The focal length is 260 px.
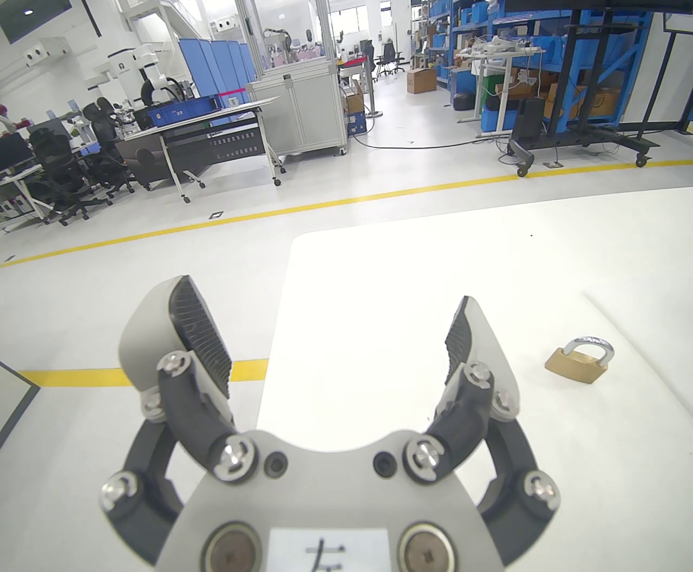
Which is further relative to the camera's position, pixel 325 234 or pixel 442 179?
pixel 442 179

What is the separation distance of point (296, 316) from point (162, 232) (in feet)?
8.779

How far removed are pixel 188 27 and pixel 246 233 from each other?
223.47 inches

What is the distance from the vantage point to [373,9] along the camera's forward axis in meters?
5.132

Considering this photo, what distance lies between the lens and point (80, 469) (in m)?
0.983

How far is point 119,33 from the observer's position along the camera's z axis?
4.071 meters

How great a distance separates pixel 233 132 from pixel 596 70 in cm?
313.9

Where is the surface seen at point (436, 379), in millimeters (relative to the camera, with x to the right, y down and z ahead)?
(109, 103, 282)

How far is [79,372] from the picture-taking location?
4.437ft

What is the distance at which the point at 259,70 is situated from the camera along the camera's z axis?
2.696 meters

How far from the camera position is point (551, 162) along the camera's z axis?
2.023 metres

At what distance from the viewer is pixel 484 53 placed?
88.13 inches

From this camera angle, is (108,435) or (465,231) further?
(108,435)

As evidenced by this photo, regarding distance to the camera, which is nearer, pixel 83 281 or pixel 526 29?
pixel 83 281

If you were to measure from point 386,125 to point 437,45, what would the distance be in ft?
9.881

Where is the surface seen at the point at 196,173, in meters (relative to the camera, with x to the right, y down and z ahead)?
(-1.972, -1.578, 3.561)

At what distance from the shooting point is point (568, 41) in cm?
153.2
